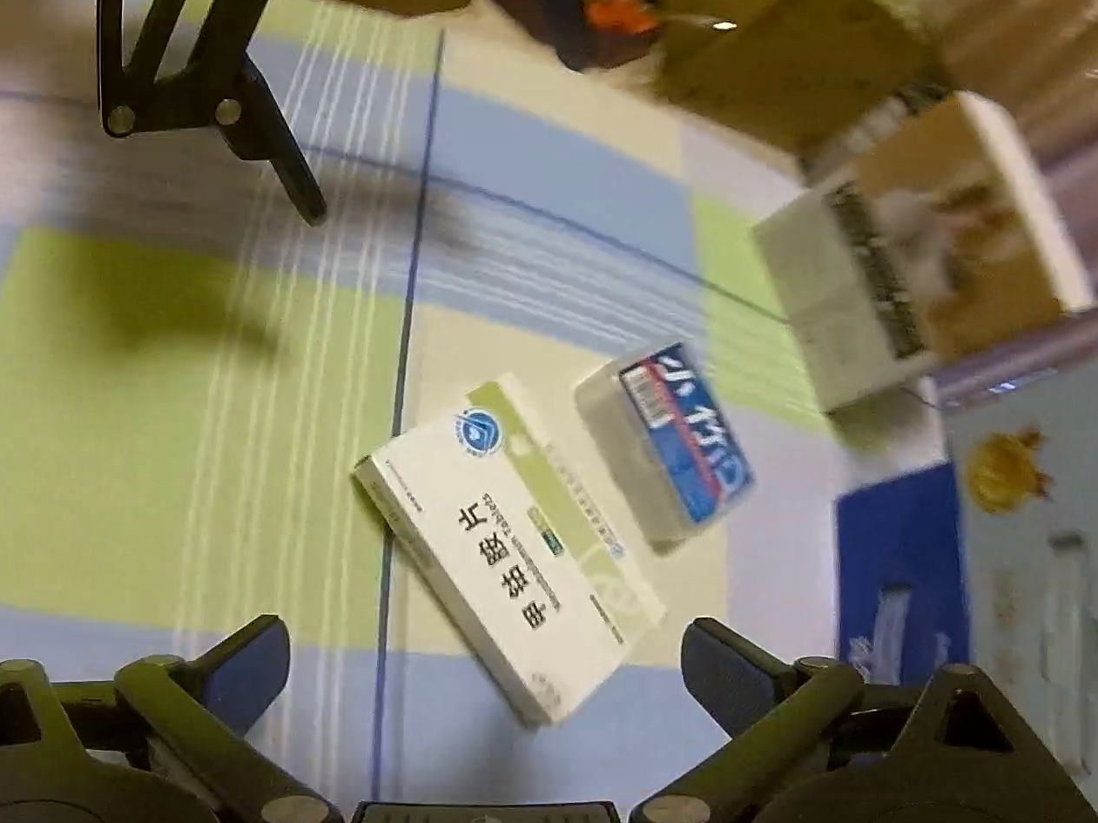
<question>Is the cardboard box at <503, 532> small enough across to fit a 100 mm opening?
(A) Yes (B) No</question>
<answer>A</answer>
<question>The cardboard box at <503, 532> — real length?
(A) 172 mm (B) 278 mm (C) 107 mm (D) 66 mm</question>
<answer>C</answer>
